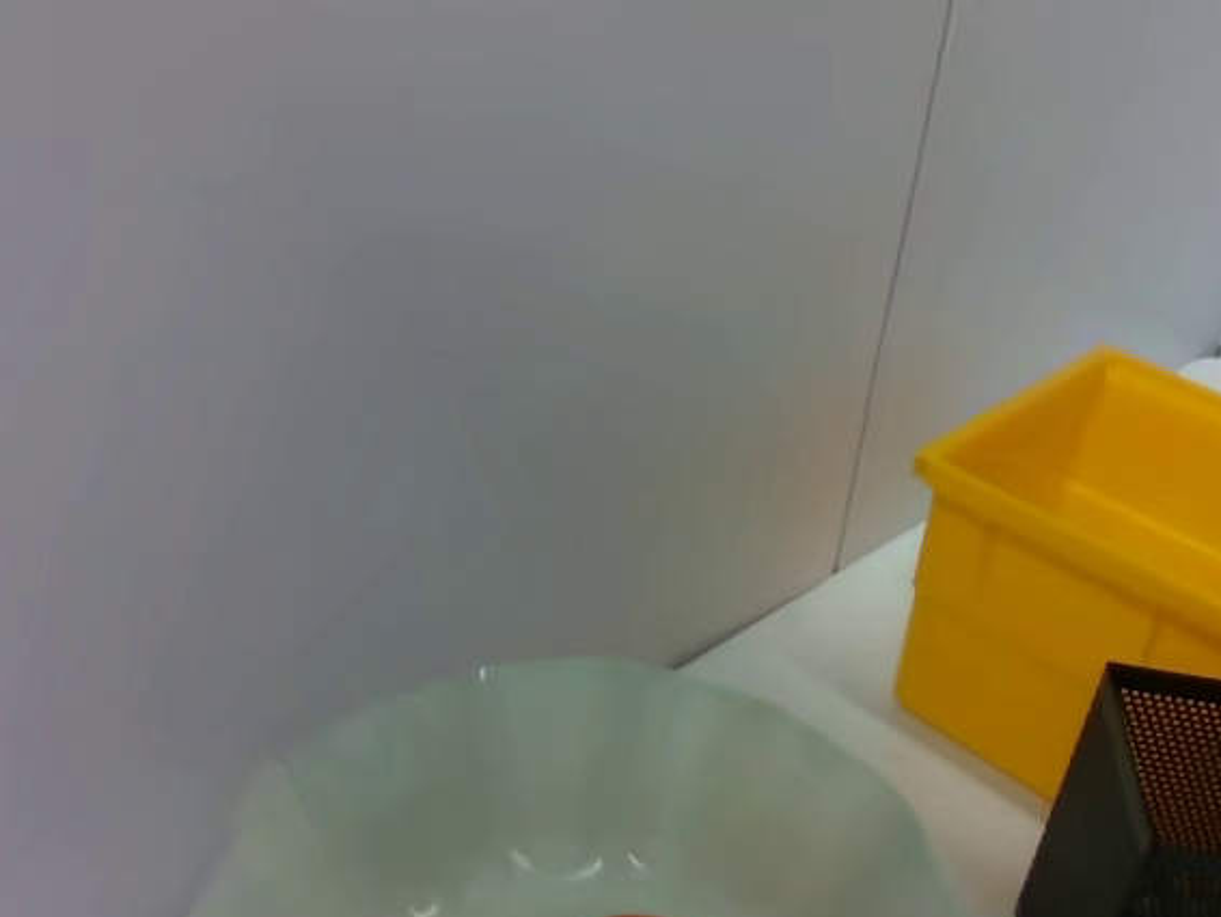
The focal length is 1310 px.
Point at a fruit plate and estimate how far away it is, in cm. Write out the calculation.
Pixel: (389, 820)
Edges: (231, 847), (926, 847)
Size in pixels = 926 − 231 = 695 px
Real size ≈ 20.2 cm
Depth = focal length × real size / size in pixels = 1310 × 20.2 / 695 = 38.1 cm
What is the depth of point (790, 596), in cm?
58.5
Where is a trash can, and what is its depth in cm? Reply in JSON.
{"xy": [1079, 564], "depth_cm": 43.2}
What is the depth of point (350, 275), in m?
0.337
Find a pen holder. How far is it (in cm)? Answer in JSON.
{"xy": [1209, 861], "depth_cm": 33.2}
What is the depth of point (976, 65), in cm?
50.0
